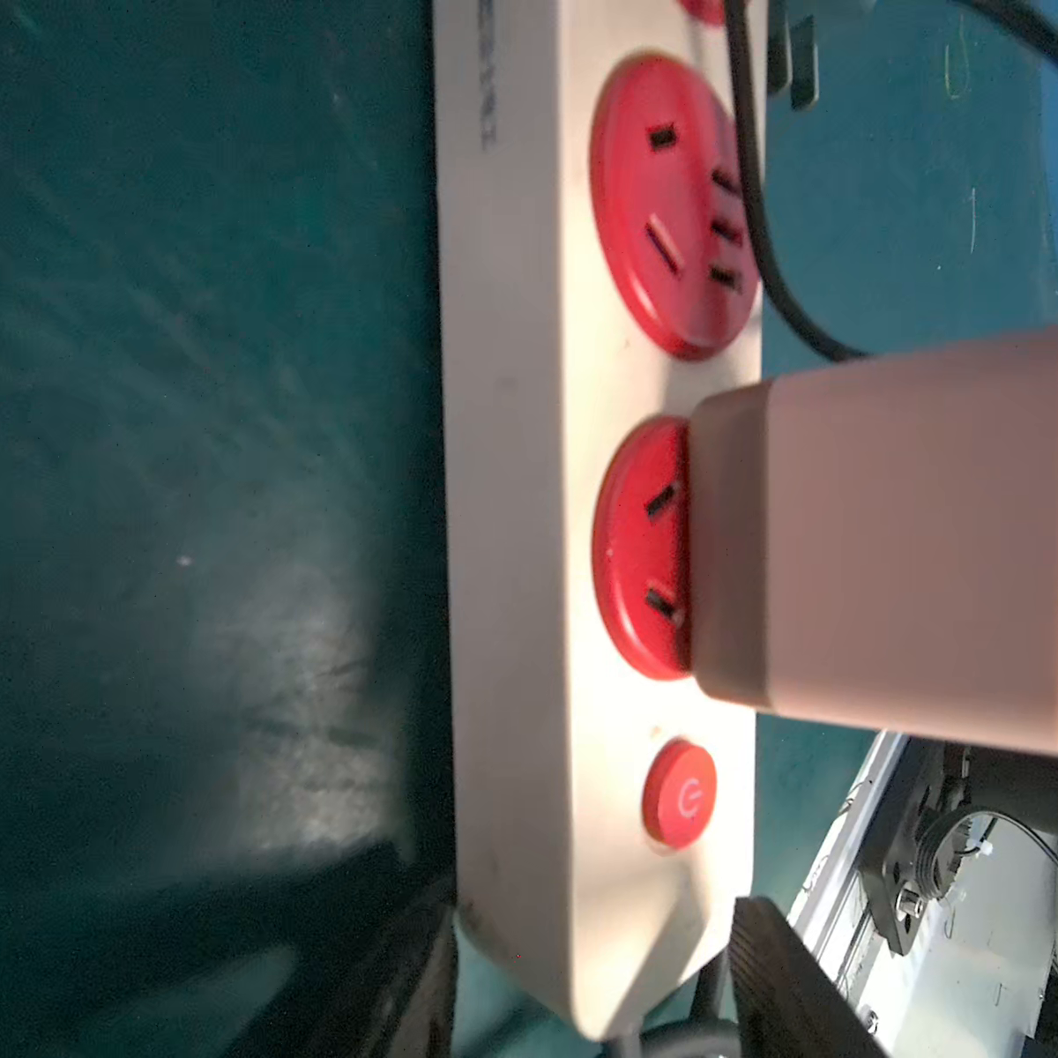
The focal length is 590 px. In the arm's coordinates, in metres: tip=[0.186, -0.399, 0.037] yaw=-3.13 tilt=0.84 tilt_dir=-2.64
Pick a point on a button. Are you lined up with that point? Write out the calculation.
Button: pixel (681, 791)
Where the gripper would land if lowered straight down: (596, 899)
Error right in the picture ≈ 0.007 m
Error up in the picture ≈ 0.018 m
Picture right, in the arm's axes = (cos(yaw), sin(yaw)) = (cos(-3.13), sin(-3.13)) = (-1.000, -0.012)
Picture up, in the arm's axes = (-sin(yaw), cos(yaw)) = (0.012, -1.000)
Move = error right × picture right + error up × picture up = 0.007 × (-1.000, -0.012) + 0.018 × (0.012, -1.000) = (-0.007, -0.018) m
New position = tip + move = (0.186, -0.399) + (-0.007, -0.018) = (0.179, -0.417) m
Length of the move = √((-0.007)² + (-0.018)²) = 0.019 m
Lined up (within 0.02 m)? 0.019 < 0.02, so yes
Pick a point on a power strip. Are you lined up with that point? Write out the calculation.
Power strip: pixel (520, 549)
Where the gripper would land if lowered straight down: (596, 899)
Error right in the picture ≈ -0.011 m
Error up in the picture ≈ 0.053 m
Picture right, in the arm's axes = (cos(yaw), sin(yaw)) = (cos(-3.13), sin(-3.13)) = (-1.000, -0.012)
Picture up, in the arm's axes = (-sin(yaw), cos(yaw)) = (0.012, -1.000)
Move = error right × picture right + error up × picture up = -0.011 × (-1.000, -0.012) + 0.053 × (0.012, -1.000) = (0.012, -0.053) m
New position = tip + move = (0.186, -0.399) + (0.012, -0.053) = (0.198, -0.452) m
Length of the move = √(0.012² + (-0.053)²) = 0.054 m
Lined up (within 0.02 m)? 0.054 ≥ 0.02, so no
